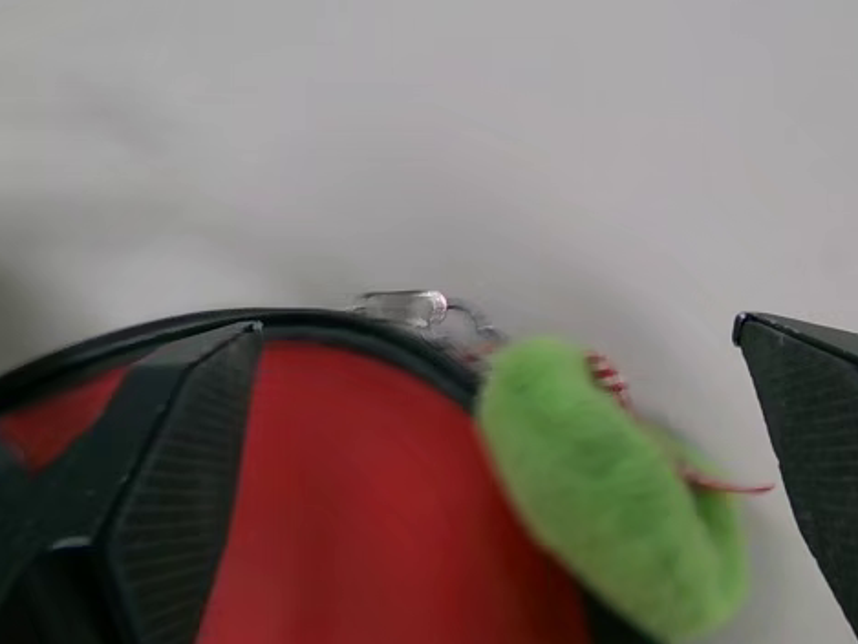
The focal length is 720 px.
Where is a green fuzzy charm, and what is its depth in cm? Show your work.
Pixel: (608, 483)
Endpoints: (485, 383), (740, 603)
Apparent size = sqrt((740 - 485)^2 + (603 - 383)^2) = 337 px
Actual size ≈ 6.3 cm
Distance = focal length * actual size / apparent size = 720 * 6.3 / 337 = 13.5 cm
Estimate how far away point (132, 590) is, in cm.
6.2
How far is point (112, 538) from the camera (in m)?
0.059
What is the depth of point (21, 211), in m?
0.222
